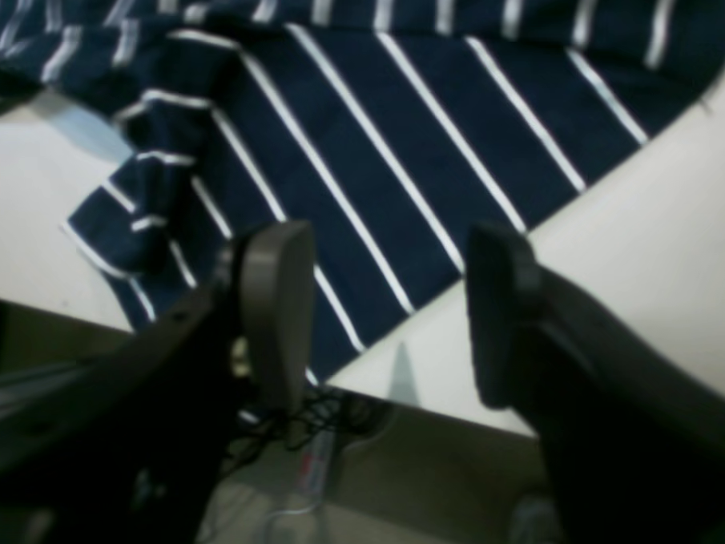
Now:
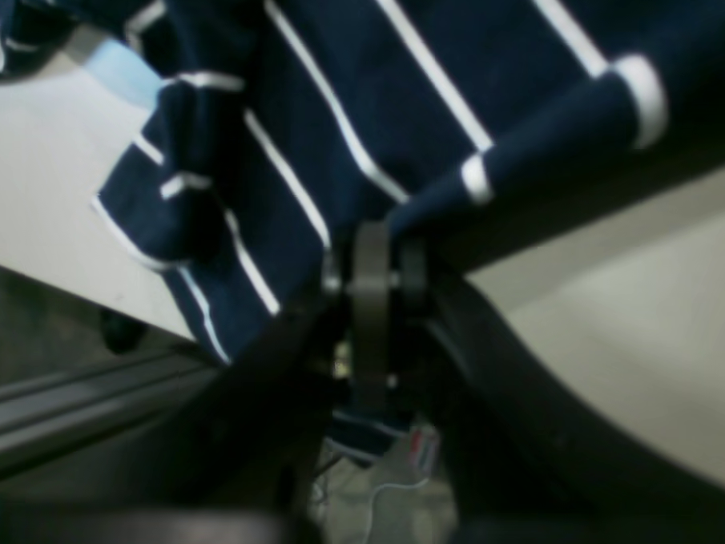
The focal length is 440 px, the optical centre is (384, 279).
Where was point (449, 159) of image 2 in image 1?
[342, 230]
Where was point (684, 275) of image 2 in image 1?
[457, 297]
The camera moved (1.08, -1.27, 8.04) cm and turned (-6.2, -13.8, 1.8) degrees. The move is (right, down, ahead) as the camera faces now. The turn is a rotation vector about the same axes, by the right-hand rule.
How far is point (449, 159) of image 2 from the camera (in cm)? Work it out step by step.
Match in image 1: (342, 230)
Lens distortion: small
Without the rotation = (342, 230) rotated by (6.2, 13.8, -1.8) degrees = (447, 180)
Disparity in y = 180 - 159 = 21 px
Pixels from centre = 180 - 279 = -99 px
Depth = (focal length × move down - pixels from centre × move ahead) / disparity = (440 × (-1.27) - (-99) × 8.04) / 21 = (-558.8 - (-795.96)) / 21 = 237.16 / 21 = 11.3 cm
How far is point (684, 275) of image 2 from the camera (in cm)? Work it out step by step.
Match in image 1: (457, 297)
Lens distortion: small
Without the rotation = (457, 297) rotated by (6.2, 13.8, -1.8) degrees = (573, 244)
Disparity in x = 573 - 684 = -111 px
Pixels from centre = 573 - 384 = 189 px
Depth = (focal length × move right - pixels from centre × move ahead) / disparity = (440 × 1.08 - 189 × 8.04) / (-111) = (475.2 - 1519.56) / (-111) = -1044.36 / (-111) = 9.4 cm
